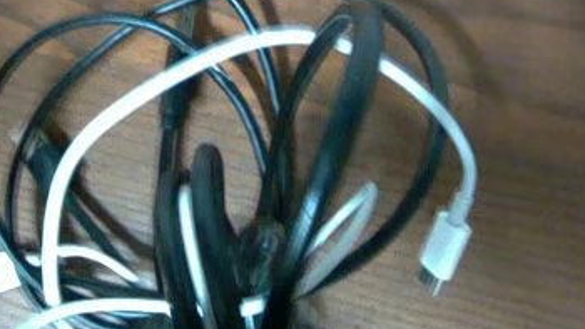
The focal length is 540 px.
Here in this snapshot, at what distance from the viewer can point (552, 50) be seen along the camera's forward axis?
0.195 metres

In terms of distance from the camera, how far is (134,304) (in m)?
0.184

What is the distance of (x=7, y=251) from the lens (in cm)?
19.0

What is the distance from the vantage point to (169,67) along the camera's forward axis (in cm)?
20.2

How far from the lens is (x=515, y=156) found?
0.191 m

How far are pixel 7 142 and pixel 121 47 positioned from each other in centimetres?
6.1

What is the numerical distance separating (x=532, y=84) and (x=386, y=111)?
0.156 feet

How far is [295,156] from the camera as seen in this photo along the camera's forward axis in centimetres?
19.6

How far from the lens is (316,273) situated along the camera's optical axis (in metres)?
0.187

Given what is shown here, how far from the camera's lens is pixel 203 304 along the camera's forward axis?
84 millimetres

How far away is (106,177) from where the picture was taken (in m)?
0.201

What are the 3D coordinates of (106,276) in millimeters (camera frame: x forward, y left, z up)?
(195, 70, -42)

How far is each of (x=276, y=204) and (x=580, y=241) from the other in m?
0.097

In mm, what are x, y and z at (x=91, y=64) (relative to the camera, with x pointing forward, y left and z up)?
(204, 79, 39)

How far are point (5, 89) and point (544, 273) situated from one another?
0.686ft

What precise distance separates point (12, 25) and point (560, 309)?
22.8cm

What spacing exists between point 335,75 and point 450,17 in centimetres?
4.4

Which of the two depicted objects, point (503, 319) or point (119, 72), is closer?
point (503, 319)

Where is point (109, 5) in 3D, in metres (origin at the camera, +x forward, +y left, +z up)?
(0.211, 0.074, 0.064)
